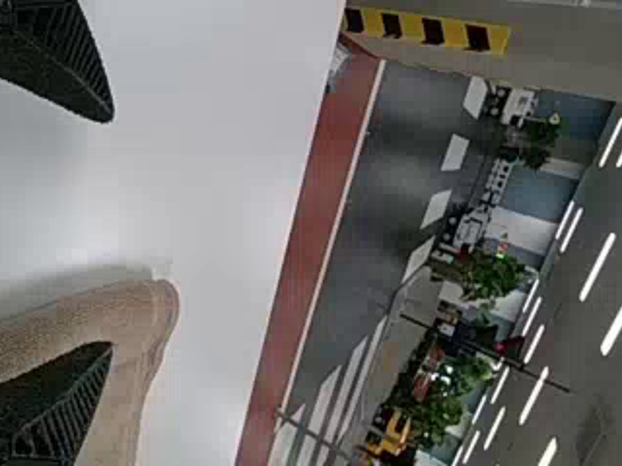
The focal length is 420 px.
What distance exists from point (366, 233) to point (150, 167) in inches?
147.74

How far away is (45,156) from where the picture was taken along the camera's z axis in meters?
0.227

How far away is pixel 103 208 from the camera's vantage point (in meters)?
0.275

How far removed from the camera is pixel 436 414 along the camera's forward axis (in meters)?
9.869

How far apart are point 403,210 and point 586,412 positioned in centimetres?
331.8

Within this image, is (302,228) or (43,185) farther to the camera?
(302,228)

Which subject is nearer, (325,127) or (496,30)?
(496,30)

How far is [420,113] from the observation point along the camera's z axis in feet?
13.890

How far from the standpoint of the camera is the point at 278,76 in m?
0.400

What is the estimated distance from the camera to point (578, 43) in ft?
5.374

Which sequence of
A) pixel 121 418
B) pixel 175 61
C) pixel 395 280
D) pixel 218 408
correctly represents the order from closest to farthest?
1. pixel 175 61
2. pixel 121 418
3. pixel 218 408
4. pixel 395 280

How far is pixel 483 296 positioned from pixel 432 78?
572.0 centimetres

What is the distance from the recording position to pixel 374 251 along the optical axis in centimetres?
452.8

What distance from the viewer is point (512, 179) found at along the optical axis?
1267.1cm

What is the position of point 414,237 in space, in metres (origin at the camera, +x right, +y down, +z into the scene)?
(1.531, 0.072, 6.385)

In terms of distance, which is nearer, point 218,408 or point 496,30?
point 218,408

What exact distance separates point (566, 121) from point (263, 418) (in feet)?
39.660

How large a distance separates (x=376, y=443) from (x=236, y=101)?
9.020m

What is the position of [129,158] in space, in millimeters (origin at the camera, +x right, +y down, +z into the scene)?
(-125, -51, 280)

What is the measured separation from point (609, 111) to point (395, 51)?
11798 millimetres

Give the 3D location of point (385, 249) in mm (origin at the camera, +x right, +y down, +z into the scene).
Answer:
(850, 190, 4930)

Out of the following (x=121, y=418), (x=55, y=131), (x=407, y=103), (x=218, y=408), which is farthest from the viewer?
(x=407, y=103)

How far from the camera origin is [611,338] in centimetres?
538.6
